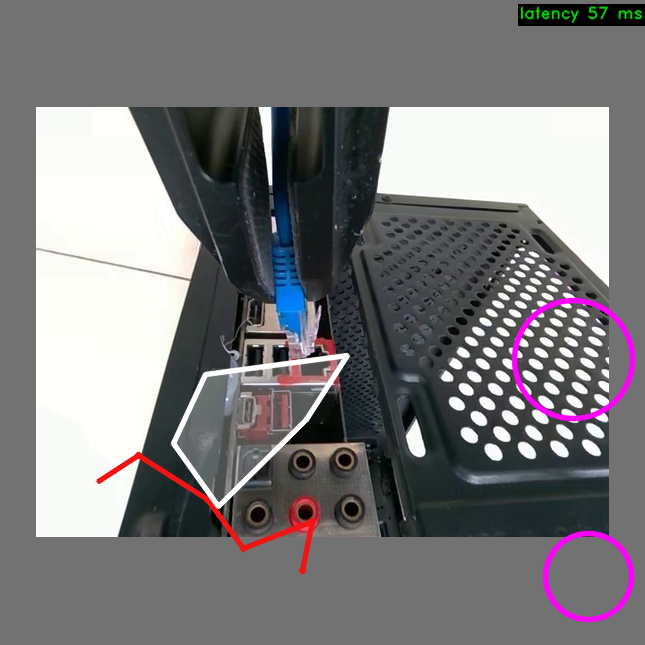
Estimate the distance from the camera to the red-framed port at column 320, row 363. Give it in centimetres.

12.8 cm

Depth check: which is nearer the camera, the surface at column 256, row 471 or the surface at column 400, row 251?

the surface at column 256, row 471

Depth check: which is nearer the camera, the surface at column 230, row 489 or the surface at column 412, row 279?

the surface at column 230, row 489

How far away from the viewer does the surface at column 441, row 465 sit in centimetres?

10.0 cm

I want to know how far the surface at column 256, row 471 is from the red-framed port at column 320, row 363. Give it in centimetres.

4.4 cm

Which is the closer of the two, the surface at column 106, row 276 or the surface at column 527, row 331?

the surface at column 527, row 331

